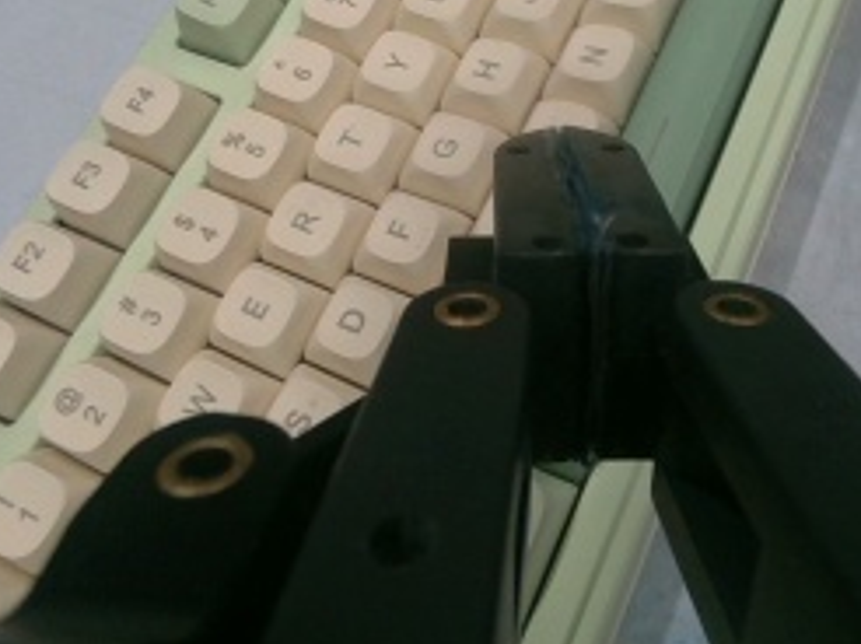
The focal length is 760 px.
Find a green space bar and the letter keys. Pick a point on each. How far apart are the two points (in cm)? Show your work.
Green space bar: at (705, 36), depth: about 14.7 cm
Letter keys: at (355, 159), depth: about 14.8 cm
Offset in the image plane: about 7.2 cm
Depth offset = 14.8 - 14.7 = 0.1 cm
Straight-line distance = sqrt(offset in the image plane^2 + depth offset^2) = sqrt(7.2^2 + 0.1^2) = 7.2 cm
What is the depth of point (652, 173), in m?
0.136
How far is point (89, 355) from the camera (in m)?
0.144
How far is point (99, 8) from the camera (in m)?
0.228
